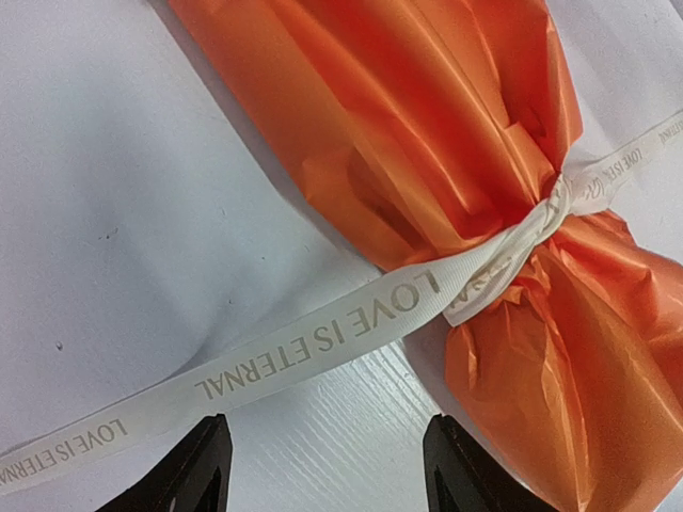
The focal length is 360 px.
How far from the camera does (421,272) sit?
0.12 metres

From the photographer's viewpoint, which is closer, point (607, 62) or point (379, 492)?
point (379, 492)

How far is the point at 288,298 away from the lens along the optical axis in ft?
0.53

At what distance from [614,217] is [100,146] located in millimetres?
259

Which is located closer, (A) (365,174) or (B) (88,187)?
(A) (365,174)

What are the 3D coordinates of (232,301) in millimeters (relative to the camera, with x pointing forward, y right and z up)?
(158, -45, -23)

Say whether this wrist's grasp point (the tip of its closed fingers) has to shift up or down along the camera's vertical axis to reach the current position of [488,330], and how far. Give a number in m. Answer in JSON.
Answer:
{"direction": "up", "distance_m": 0.021}

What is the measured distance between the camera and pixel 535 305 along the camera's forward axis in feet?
0.38

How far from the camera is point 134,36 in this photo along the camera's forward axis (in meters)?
0.16

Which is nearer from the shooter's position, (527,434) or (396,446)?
(527,434)

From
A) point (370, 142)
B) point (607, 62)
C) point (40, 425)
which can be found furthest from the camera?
point (607, 62)

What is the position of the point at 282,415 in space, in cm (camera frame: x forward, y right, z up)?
(15.8, -2.4, -7.8)

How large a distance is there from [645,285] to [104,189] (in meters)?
0.26

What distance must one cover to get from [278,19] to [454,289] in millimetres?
110

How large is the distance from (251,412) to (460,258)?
0.12 meters

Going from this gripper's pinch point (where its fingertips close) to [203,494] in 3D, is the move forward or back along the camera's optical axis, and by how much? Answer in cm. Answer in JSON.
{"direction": "back", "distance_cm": 1.9}

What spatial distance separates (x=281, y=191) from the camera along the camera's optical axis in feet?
0.54

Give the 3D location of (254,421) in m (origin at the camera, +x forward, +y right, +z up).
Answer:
(0.156, -0.037, -0.081)

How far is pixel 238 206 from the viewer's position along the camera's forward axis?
162mm

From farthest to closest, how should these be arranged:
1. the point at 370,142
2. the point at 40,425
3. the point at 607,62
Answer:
the point at 607,62, the point at 40,425, the point at 370,142

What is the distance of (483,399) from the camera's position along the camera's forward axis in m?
0.13

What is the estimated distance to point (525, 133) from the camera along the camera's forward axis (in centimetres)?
11.6

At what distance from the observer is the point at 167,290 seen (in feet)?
0.50

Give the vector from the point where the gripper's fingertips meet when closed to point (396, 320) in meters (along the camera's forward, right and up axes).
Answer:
(0.028, 0.022, 0.027)

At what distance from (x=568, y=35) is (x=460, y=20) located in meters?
0.20

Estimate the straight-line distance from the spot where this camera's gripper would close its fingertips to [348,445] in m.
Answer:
0.08

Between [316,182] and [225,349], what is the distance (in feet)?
0.28
